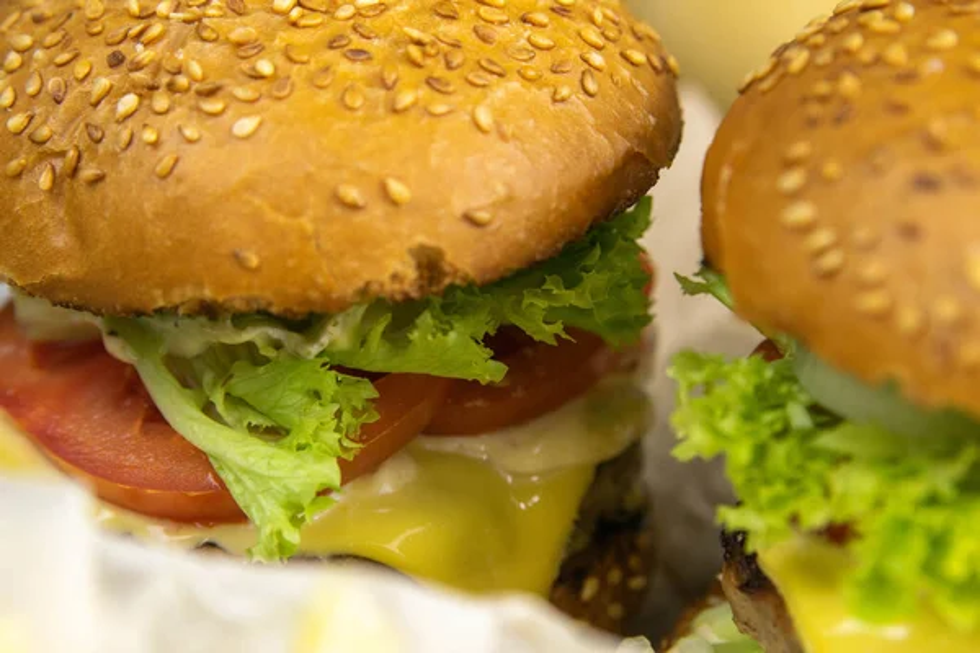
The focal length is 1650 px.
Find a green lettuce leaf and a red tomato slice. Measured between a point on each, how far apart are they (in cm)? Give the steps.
Green lettuce leaf: pixel (317, 405), depth ≈ 21.3 cm
Red tomato slice: pixel (530, 386), depth ≈ 24.0 cm
Gap in the image plane ≈ 2.8 cm
Depth gap = 24.0 − 21.3 = 2.7 cm
Straight-line distance = √(gap in the image plane² + depth gap²) = √(2.8² + 2.7²) = 3.9 cm
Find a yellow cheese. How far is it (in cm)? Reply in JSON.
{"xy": [430, 524], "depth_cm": 23.1}
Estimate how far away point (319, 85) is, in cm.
20.7
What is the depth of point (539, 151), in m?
0.209
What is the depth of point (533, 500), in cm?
24.0
